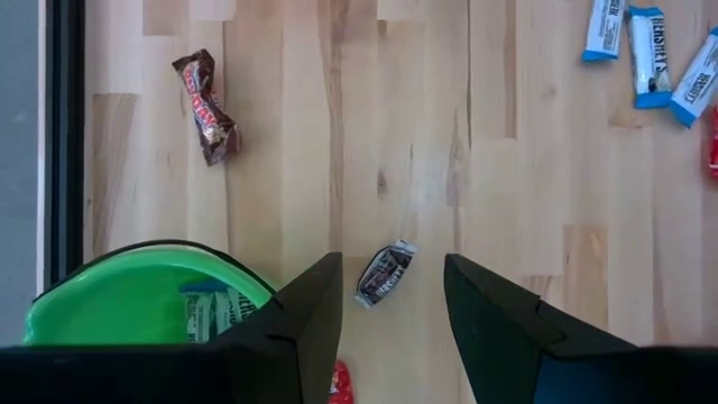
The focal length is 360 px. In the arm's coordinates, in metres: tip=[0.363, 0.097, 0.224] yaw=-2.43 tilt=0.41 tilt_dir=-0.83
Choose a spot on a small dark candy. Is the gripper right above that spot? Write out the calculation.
Small dark candy: pixel (385, 272)
Spot straight below the gripper: (377, 240)
Error right in the image ≈ 0.006 m
Error up in the image ≈ -0.027 m
Image right, in the arm's axes = (cos(yaw), sin(yaw)) = (cos(-2.43), sin(-2.43)) = (-0.757, -0.653)
Image up, in the arm's axes = (-sin(yaw), cos(yaw)) = (0.653, -0.757)
Move = error right · image right + error up · image up = 0.006 · (-0.757, -0.653) + (-0.027) · (0.653, -0.757) = (-0.022, 0.017) m
Target = tip + move = (0.363, 0.097) + (-0.022, 0.017) = (0.341, 0.114) m
Length of the move = √((-0.022)² + 0.017²) = 0.028 m
Lined up (within 0.02 m)? 0.028 ≥ 0.02, so no
